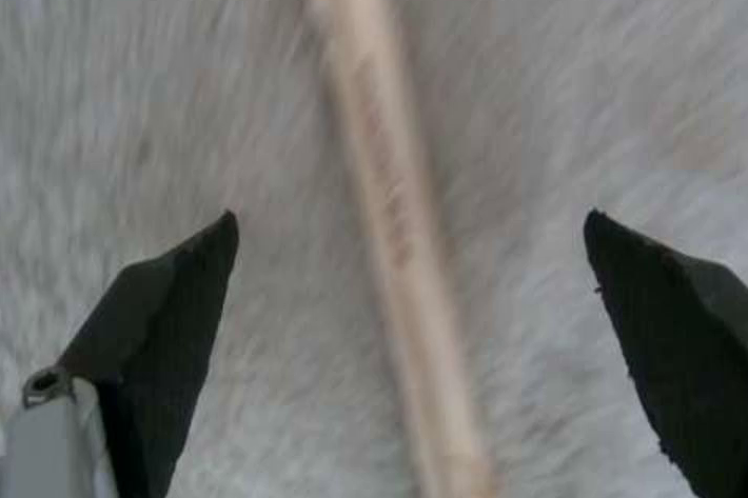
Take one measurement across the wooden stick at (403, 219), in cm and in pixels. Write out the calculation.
Actual size ~ 1.8 cm
Opposite edges: (364, 227), (434, 213)
Apparent size = sqrt((434 - 364)**2 + (227 - 213)**2) = 71 px
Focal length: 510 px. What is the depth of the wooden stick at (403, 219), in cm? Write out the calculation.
Depth = focal length * actual size / apparent size = 510 * 1.8 / 71 = 12.9 cm
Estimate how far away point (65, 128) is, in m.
0.115
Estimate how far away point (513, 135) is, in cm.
13.2
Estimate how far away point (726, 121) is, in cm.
14.0
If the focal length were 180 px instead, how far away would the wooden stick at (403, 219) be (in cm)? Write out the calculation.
Depth = focal length * actual size / apparent size = 180 * 1.8 / 71 = 4.6 cm
